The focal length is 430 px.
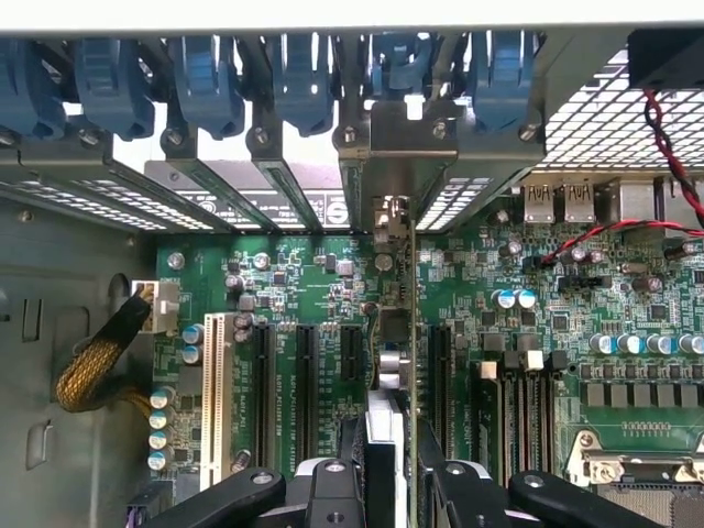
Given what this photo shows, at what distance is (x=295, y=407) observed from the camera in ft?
0.667

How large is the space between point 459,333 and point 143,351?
0.490ft

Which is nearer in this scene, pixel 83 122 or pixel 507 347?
pixel 83 122

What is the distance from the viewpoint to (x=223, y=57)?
8.7 centimetres

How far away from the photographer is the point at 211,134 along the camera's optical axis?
0.313ft

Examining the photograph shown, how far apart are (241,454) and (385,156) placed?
0.530ft

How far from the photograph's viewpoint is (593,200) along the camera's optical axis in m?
0.192

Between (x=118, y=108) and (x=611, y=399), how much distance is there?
21.8cm

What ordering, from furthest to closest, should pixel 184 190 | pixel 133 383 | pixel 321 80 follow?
pixel 133 383
pixel 184 190
pixel 321 80

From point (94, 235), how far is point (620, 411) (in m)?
0.245

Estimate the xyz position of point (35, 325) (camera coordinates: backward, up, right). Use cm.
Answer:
(-14.5, -1.9, -10.7)

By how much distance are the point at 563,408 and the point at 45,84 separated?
22.3 cm

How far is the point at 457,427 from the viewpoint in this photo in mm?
201

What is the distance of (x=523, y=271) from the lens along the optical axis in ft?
0.675

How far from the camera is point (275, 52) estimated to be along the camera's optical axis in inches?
3.37

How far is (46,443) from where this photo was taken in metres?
0.150

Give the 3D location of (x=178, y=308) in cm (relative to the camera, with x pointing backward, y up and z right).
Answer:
(-20.7, -1.9, -8.3)

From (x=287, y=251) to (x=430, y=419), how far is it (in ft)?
0.341

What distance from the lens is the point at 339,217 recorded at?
0.209 m

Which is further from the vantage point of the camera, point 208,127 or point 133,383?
point 133,383

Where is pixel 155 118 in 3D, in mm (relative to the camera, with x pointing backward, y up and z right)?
(-100, 35, -45)

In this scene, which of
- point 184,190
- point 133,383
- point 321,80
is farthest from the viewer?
point 133,383
